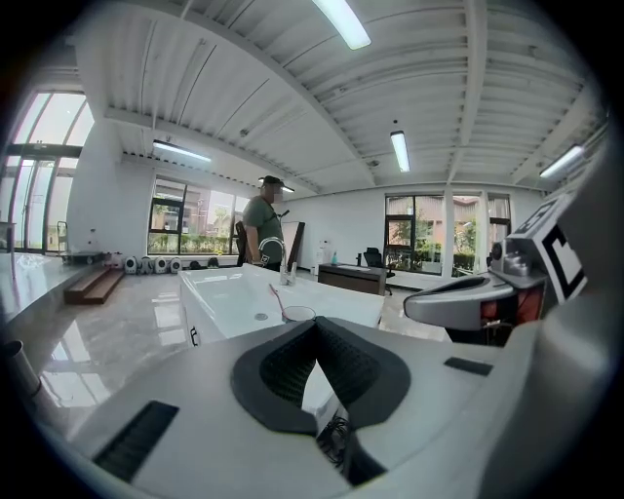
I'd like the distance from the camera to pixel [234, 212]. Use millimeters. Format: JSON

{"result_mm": 4289}

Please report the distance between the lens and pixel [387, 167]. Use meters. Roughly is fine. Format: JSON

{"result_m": 2.75}

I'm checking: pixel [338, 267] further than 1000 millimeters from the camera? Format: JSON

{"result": true}

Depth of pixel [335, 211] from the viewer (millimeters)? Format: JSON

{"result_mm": 4307}

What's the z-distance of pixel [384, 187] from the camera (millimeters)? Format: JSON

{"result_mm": 3538}

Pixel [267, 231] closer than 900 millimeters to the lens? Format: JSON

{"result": false}

